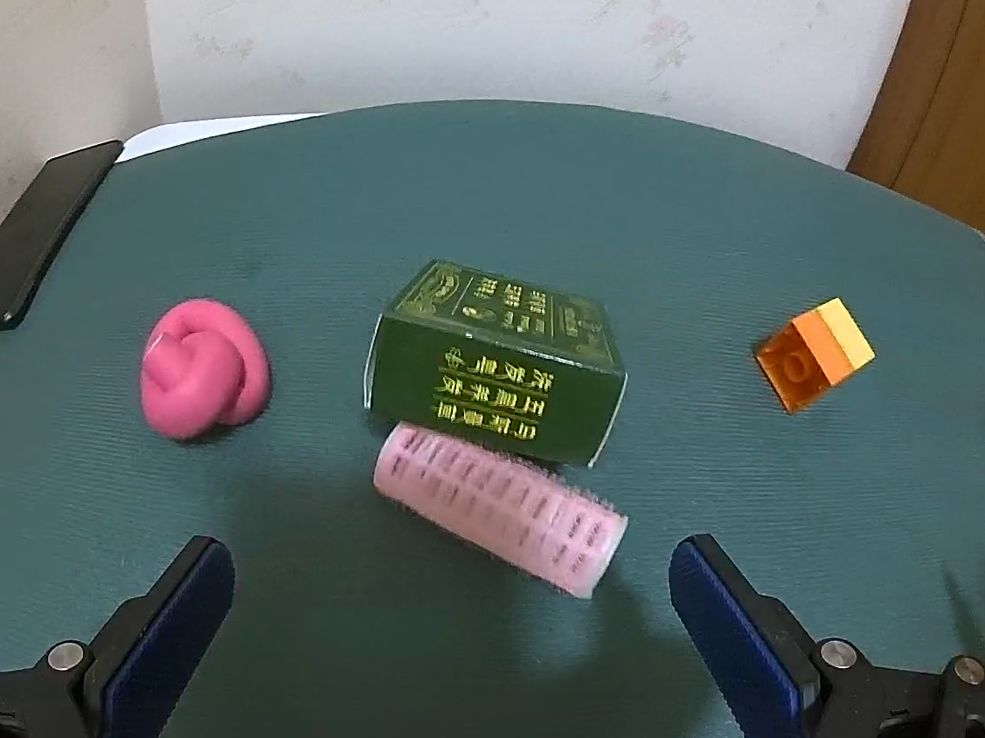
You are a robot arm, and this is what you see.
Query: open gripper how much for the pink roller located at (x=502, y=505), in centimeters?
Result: 2.7 cm.
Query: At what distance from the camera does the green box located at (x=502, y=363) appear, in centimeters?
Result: 13.6 cm.
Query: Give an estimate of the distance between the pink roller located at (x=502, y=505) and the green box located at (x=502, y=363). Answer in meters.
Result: 0.039 m.
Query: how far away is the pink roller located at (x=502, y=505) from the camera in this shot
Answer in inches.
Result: 5.6 in.
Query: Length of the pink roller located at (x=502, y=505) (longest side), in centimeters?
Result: 7.1 cm.
